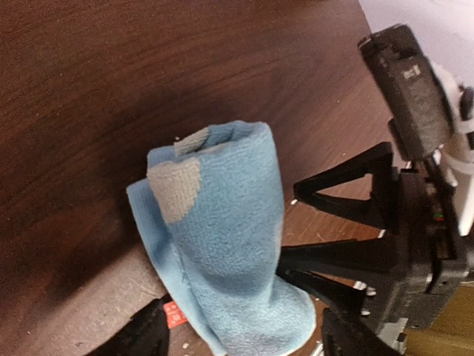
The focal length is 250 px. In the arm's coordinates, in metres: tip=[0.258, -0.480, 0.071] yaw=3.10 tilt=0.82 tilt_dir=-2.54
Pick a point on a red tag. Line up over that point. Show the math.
Red tag: at (175, 317)
Spot straight below the gripper: (218, 299)
Gap right in the image ≈ -0.006 m
Gap up in the image ≈ -0.026 m
Image right, in the arm's axes = (cos(yaw), sin(yaw)) = (cos(3.10), sin(3.10)) = (-0.999, 0.042)
Image up, in the arm's axes = (-sin(yaw), cos(yaw)) = (-0.042, -0.999)
Move = gap right × image right + gap up × image up = -0.006 × (-0.999, 0.042) + (-0.026) × (-0.042, -0.999) = (0.007, 0.026) m
Target = tip + move = (0.258, -0.480) + (0.007, 0.026) = (0.265, -0.454) m
Distance to move = √(0.007² + 0.026²) = 0.027 m
Already lined up (within 0.02 m)? 0.027 ≥ 0.02, so no
